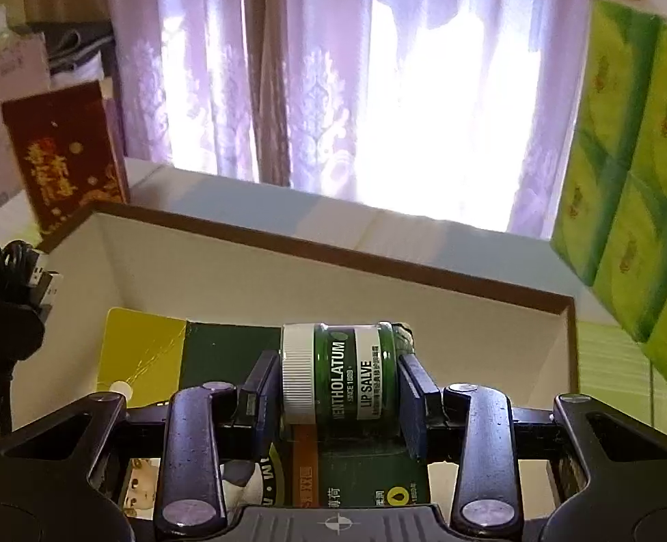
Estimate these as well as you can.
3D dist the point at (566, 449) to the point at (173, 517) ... 6 centimeters
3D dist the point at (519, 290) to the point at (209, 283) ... 21 centimeters
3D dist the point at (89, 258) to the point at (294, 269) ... 16 centimeters
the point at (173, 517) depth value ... 6 centimeters
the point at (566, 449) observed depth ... 7 centimeters
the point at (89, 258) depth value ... 35 centimeters
